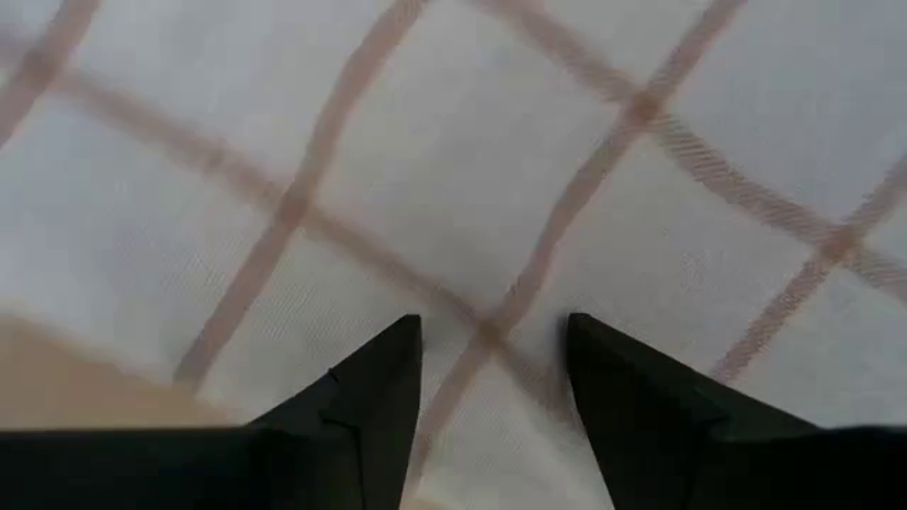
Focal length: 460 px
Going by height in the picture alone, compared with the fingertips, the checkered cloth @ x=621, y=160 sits higher.
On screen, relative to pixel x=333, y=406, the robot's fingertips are higher.
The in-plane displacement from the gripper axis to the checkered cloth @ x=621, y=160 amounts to 2.9 centimeters to the right and 4.0 centimeters up.
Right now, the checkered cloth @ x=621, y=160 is 5.2 centimeters from the gripper tips.
